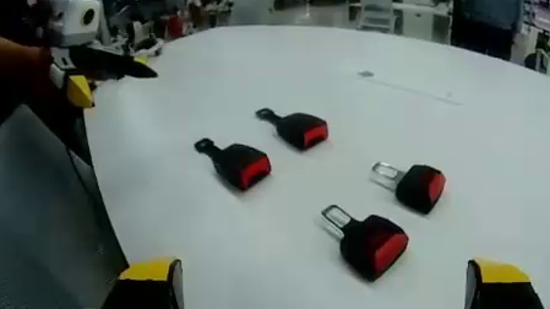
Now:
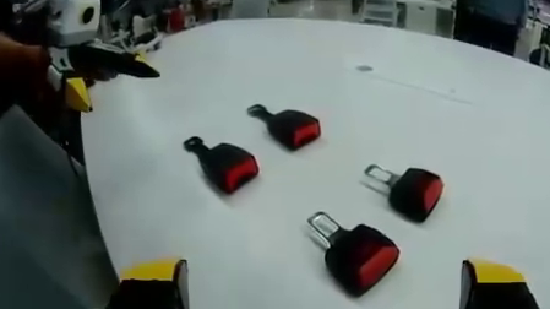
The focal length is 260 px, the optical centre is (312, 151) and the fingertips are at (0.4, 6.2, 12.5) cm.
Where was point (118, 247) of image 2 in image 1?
[131, 241]
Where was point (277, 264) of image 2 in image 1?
[293, 254]
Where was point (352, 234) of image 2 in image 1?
[364, 224]
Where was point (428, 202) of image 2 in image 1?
[432, 196]
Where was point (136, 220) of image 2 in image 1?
[150, 216]
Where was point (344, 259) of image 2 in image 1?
[358, 247]
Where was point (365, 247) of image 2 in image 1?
[377, 235]
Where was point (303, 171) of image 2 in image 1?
[313, 169]
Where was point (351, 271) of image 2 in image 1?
[365, 257]
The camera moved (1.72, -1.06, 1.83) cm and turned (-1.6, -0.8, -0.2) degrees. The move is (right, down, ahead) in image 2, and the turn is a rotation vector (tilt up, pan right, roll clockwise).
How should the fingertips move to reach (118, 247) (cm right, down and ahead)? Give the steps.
Same point in image 1: (131, 241)
Lens distortion: too large to triangulate
Estimated depth: about 22.7 cm
Right of the camera: about -23.0 cm
Down from the camera: about 11.3 cm
Offset = (right, down, depth) - fingertips = (-23.0, 11.3, 22.7) - (0.4, 6.2, 12.5) = (-23.4, 5.1, 10.2) cm
Between the fingers? no
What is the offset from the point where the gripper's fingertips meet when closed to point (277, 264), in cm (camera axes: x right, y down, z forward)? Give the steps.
Same point in image 1: (293, 254)
Lens distortion: too large to triangulate
Estimated depth: about 21.9 cm
Right of the camera: about -3.2 cm
Down from the camera: about 10.2 cm
Offset = (right, down, depth) - fingertips = (-3.2, 10.2, 21.9) - (0.4, 6.2, 12.5) = (-3.6, 4.0, 9.4) cm
Between the fingers? no
